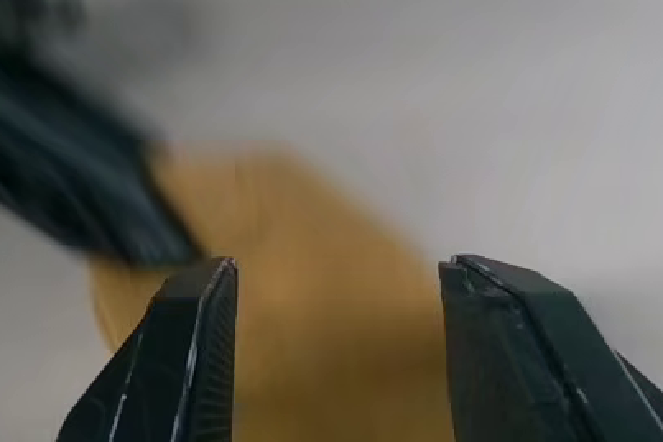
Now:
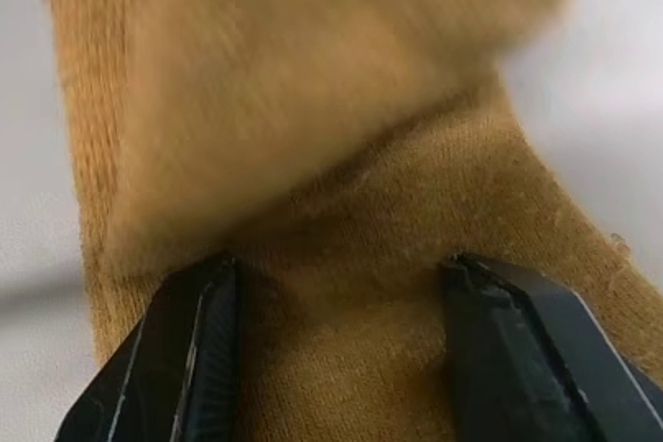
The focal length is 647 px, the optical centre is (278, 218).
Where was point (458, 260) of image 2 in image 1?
on the gripper
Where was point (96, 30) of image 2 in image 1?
hidden
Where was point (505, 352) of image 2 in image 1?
on the gripper
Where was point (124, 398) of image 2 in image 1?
on the gripper
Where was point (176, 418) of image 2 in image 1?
on the gripper
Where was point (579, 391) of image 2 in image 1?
on the gripper
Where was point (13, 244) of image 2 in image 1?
out of view
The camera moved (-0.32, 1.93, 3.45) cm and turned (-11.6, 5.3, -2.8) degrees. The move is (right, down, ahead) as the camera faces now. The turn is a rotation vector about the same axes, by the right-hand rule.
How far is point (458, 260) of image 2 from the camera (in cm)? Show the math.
Match in image 1: it moves with the camera, so can't triangulate
Depth: about 9.4 cm
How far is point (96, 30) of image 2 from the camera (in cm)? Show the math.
Match in image 1: hidden, so can't triangulate
Depth: about 8.8 cm
